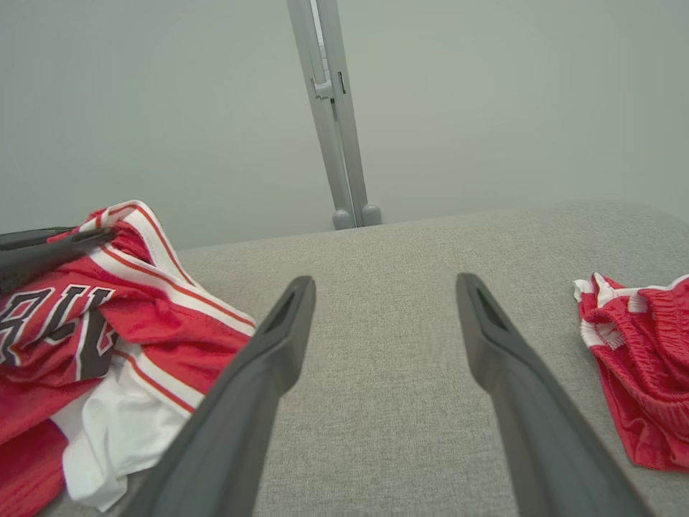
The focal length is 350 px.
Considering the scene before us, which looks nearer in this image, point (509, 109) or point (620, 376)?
point (620, 376)

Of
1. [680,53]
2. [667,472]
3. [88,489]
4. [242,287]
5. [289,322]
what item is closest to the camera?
[289,322]

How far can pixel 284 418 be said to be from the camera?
0.235 metres

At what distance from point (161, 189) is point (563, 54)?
0.765 m

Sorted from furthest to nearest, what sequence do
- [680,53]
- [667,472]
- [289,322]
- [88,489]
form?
1. [680,53]
2. [88,489]
3. [667,472]
4. [289,322]

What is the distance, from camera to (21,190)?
0.728 m

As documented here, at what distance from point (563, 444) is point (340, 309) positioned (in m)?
0.254

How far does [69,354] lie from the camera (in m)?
0.218

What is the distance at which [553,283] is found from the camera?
29.1cm

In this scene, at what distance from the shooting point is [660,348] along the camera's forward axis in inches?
7.88

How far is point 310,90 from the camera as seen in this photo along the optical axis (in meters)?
0.600

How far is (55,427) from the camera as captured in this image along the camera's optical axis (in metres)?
0.233

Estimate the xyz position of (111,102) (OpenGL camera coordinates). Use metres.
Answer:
(-0.403, 0.271, -0.627)

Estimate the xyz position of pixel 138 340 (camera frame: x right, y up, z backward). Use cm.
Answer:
(-13.0, -5.2, -23.2)

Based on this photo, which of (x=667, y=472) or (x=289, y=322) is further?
(x=667, y=472)

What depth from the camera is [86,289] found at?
0.231 meters

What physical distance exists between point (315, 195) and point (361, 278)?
40.0 cm

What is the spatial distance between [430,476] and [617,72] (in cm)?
70.2

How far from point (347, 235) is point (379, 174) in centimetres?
30.1

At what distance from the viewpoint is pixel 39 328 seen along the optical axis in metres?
0.207

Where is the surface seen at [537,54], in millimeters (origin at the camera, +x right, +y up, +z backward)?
(318, 336, -547)

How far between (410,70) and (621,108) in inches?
15.13

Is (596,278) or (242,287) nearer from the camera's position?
(596,278)
